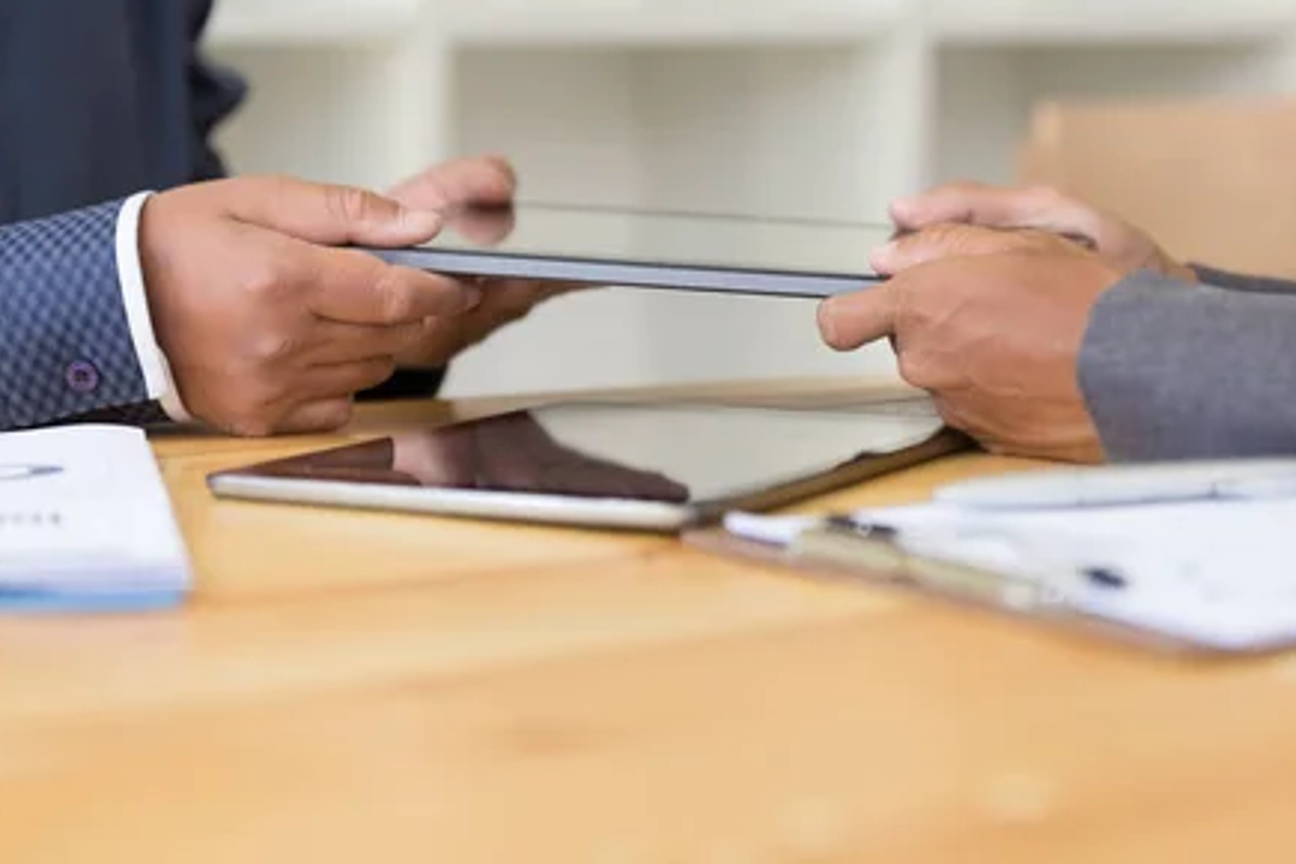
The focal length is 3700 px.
<question>Seen from the camera, which is farther off, the white shirt cuff seen at (141, 314) or the silver pen seen at (1157, 484)?</question>
<answer>the white shirt cuff</answer>
<question>how far away is the digital tablet seen at (603, 463) from the camera in this shot</question>
<answer>1.19 meters</answer>
<question>What's the depth to point (99, 263)?</question>
<answer>1.33 meters</answer>
<question>How far is point (72, 242) from where the picture was taken?</question>
<answer>1.34 meters</answer>
<question>distance camera point (278, 207)</question>
<answer>1.34 meters</answer>
<question>Point (278, 207) to the digital tablet seen at (603, 463), how far?</question>
<answer>0.21 meters</answer>
<question>Tell me the distance between the silver pen seen at (1157, 484) and the white shirt cuff seen at (141, 314).</question>
<answer>0.40 meters</answer>
